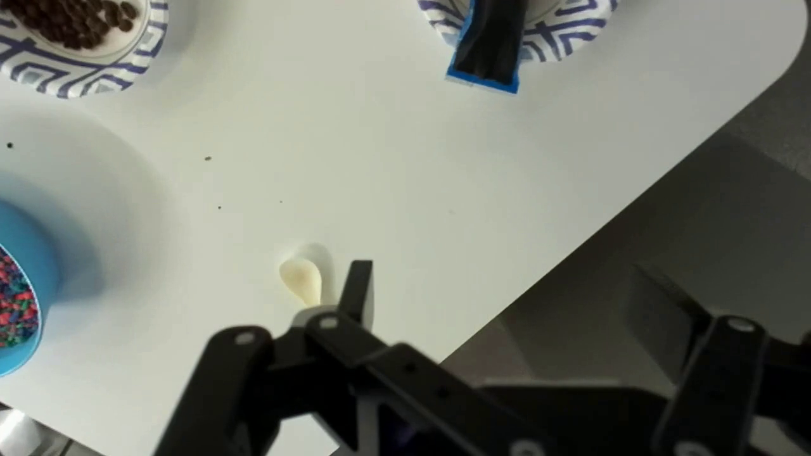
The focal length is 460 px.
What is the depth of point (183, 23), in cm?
33.5
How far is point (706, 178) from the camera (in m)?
0.607
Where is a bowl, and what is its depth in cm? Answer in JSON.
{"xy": [68, 73], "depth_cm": 32.5}
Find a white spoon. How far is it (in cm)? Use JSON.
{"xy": [300, 273], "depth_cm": 41.6}
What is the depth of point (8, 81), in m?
0.352
